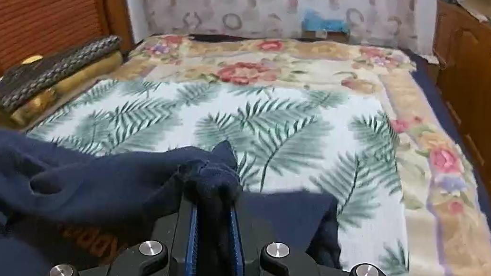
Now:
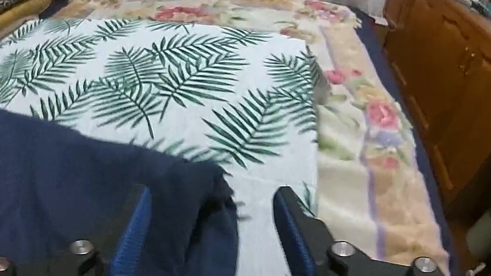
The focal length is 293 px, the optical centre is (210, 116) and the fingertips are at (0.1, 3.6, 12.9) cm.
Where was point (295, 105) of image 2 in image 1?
[381, 167]
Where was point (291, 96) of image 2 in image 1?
[377, 159]
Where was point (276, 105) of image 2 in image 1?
[364, 169]
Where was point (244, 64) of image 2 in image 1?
[329, 129]
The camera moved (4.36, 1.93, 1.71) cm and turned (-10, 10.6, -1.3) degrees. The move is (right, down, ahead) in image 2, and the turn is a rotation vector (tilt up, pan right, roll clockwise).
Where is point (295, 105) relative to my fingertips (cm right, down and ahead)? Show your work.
In image 1: (381, 167)
Lens distortion: too large to triangulate
Depth ≈ 29.6 cm
Right of the camera ≈ 8.9 cm
Down from the camera ≈ -1.1 cm
From the fingertips = (right, down, depth) − fingertips = (8.9, -1.1, 29.6) − (0.1, 3.6, 12.9) = (8.8, -4.7, 16.7) cm
If I closed now, would that point be between the fingertips? no
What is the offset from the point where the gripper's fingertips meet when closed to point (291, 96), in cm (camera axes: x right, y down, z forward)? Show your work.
In image 1: (377, 159)
Lens distortion: too large to triangulate
Depth ≈ 30.8 cm
Right of the camera ≈ 8.8 cm
Down from the camera ≈ -2.1 cm
From the fingertips = (right, down, depth) − fingertips = (8.8, -2.1, 30.8) − (0.1, 3.6, 12.9) = (8.7, -5.7, 17.9) cm
If I closed now, would that point be between the fingertips? no
